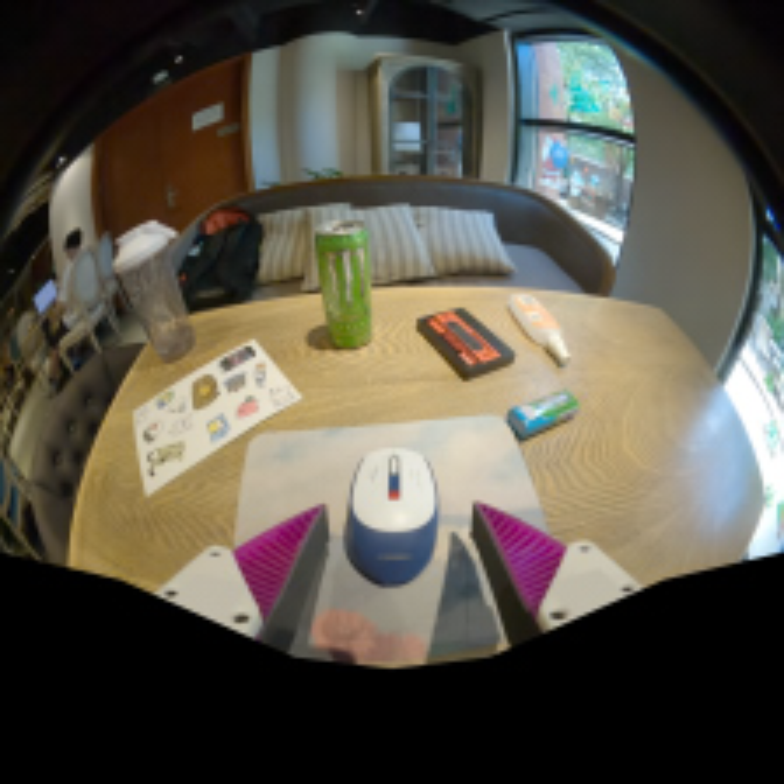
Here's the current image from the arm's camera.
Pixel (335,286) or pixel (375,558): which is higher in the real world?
pixel (335,286)
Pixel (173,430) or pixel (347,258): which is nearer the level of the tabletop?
pixel (173,430)
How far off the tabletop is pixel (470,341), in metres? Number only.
0.016
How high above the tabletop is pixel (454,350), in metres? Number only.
0.016
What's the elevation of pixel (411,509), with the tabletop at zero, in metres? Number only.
0.043
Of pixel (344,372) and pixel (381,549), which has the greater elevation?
pixel (381,549)
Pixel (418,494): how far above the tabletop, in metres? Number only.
0.043
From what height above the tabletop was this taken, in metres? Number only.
0.236
